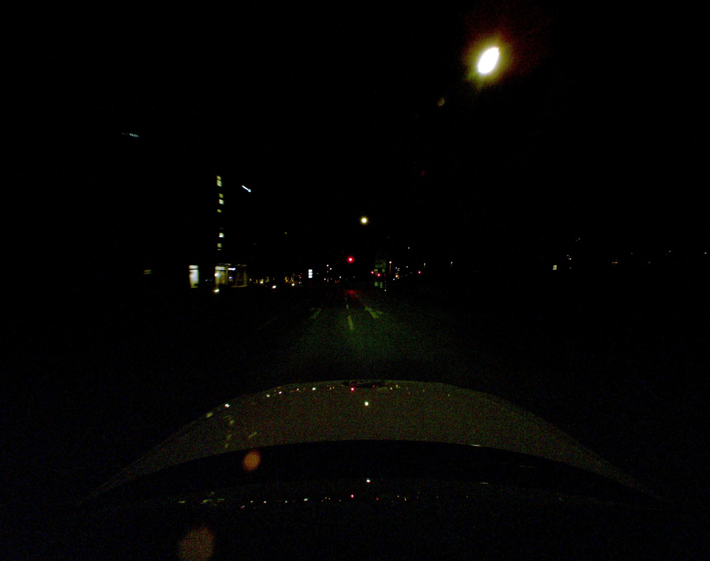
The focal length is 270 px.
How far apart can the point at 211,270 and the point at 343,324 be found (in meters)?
41.5

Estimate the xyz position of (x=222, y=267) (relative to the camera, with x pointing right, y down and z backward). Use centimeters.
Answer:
(-2411, -197, -4665)

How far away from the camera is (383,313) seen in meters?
11.8

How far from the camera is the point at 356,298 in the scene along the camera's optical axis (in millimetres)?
20607

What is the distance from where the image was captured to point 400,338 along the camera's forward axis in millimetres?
6867

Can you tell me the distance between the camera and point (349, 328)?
26.4ft

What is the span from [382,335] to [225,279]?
46119 millimetres

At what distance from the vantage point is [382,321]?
31.5 ft

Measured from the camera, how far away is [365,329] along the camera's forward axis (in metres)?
8.04

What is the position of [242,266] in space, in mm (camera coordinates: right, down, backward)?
(-23175, -2311, -52202)

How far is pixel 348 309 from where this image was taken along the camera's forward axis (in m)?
13.3

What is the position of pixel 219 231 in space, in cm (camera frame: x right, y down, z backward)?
(-899, -300, -1705)

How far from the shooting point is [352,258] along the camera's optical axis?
190 feet

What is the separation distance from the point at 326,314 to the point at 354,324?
300 centimetres

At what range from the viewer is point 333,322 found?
9459mm
